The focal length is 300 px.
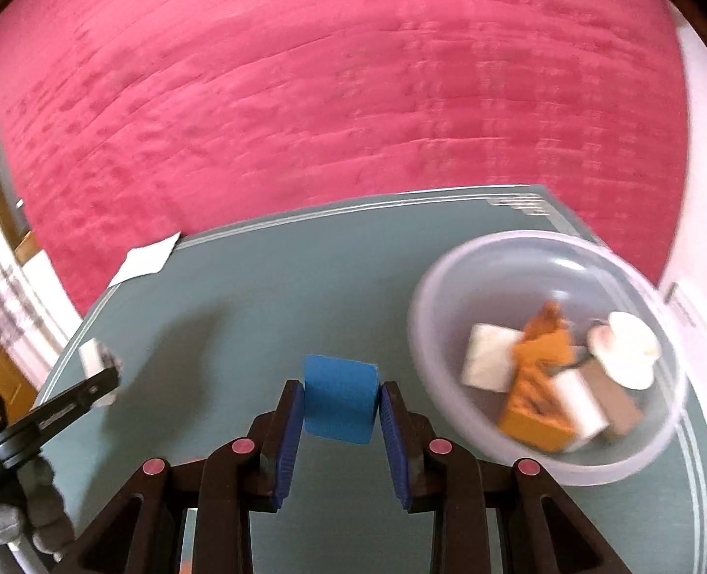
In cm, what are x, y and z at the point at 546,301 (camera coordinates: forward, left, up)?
(22.4, -16.8, -1.0)

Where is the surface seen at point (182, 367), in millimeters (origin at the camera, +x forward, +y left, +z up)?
(243, 160, -74)

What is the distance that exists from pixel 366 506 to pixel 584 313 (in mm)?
227

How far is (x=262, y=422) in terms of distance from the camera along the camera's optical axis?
88 millimetres

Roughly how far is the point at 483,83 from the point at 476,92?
0.020m

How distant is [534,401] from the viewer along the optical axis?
0.134 meters

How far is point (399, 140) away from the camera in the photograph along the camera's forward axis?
40.6cm

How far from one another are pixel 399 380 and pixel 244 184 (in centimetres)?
39.8

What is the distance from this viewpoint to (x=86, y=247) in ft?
1.639

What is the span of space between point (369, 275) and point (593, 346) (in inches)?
8.42

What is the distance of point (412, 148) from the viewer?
0.412 meters

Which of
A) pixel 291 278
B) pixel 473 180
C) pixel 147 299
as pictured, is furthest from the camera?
pixel 473 180

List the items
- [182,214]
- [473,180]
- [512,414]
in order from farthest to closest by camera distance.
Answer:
[182,214] > [473,180] > [512,414]

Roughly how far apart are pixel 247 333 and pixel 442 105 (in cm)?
39.6

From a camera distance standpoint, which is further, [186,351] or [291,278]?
[291,278]

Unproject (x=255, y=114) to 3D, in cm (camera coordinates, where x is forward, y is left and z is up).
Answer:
(38.2, 14.3, 26.3)

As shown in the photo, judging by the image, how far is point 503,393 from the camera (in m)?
0.171

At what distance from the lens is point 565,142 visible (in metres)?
0.366

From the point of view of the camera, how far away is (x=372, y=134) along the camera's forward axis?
1.323ft

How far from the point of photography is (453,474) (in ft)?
0.204

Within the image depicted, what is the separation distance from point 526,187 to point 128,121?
682 mm

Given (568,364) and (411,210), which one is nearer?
(568,364)

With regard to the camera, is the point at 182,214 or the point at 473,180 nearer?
the point at 473,180
